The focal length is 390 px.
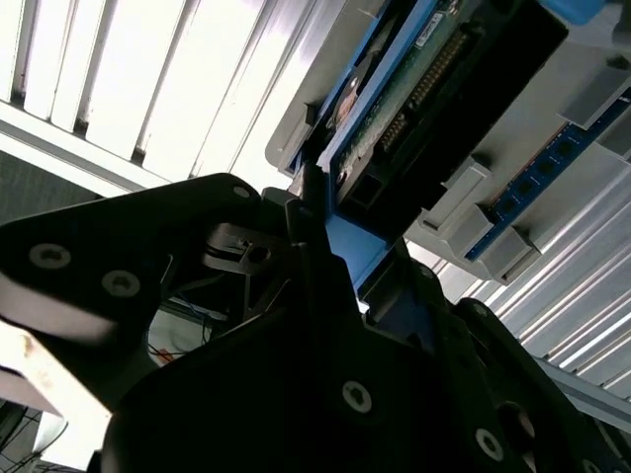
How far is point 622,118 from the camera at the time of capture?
242 mm

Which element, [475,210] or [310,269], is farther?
[475,210]

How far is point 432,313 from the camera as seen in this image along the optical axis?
0.09 meters

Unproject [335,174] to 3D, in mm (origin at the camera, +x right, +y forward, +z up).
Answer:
(7, 129, 21)

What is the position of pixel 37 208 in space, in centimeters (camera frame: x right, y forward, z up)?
(-86.1, 119.5, 8.6)

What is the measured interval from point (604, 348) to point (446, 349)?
379 mm

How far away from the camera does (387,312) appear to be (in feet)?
0.39

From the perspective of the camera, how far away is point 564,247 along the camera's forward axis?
0.30m

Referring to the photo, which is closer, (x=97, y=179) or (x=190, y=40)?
(x=190, y=40)

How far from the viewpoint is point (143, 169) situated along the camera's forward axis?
0.27m

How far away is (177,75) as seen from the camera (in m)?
0.24

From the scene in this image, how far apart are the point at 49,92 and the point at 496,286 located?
0.35 m

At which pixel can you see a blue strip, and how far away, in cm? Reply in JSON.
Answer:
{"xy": [533, 192], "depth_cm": 24.7}

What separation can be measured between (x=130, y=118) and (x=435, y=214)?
0.21m

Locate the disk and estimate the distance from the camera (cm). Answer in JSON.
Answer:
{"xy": [434, 93], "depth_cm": 9.6}

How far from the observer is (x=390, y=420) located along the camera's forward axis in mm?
65

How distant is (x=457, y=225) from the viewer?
0.925 feet

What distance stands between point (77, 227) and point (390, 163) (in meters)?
0.07
